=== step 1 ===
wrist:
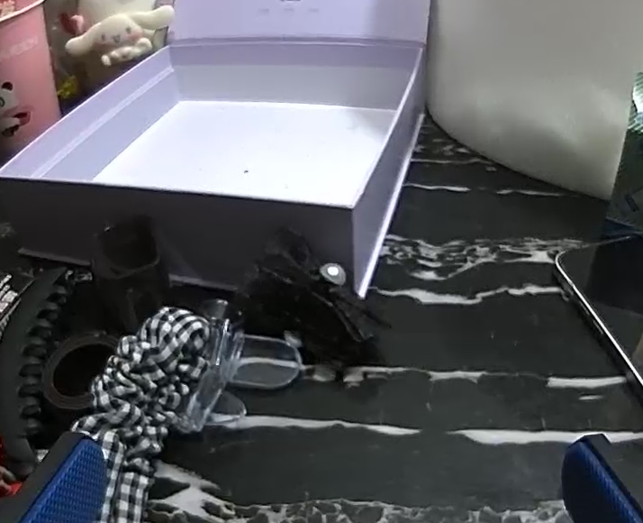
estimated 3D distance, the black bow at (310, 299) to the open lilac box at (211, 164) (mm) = 184
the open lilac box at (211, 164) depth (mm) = 382
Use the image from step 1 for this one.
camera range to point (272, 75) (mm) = 440
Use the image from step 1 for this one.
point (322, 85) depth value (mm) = 434
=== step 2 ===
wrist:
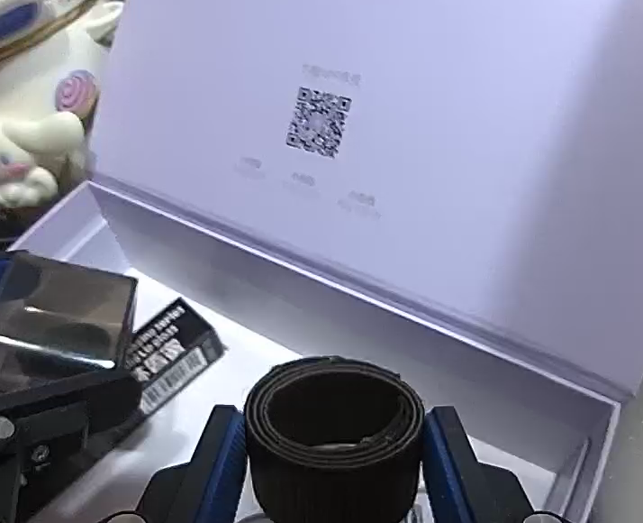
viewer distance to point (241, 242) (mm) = 187
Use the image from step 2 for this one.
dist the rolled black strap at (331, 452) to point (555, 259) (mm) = 76
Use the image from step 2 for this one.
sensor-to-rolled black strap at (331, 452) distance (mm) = 105
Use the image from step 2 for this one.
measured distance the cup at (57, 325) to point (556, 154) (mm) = 146
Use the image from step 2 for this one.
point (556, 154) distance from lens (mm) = 132
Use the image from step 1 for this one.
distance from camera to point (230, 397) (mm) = 231
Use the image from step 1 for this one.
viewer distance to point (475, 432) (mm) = 210
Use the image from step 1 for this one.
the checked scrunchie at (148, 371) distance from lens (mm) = 194
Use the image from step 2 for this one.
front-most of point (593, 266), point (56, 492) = point (593, 266)
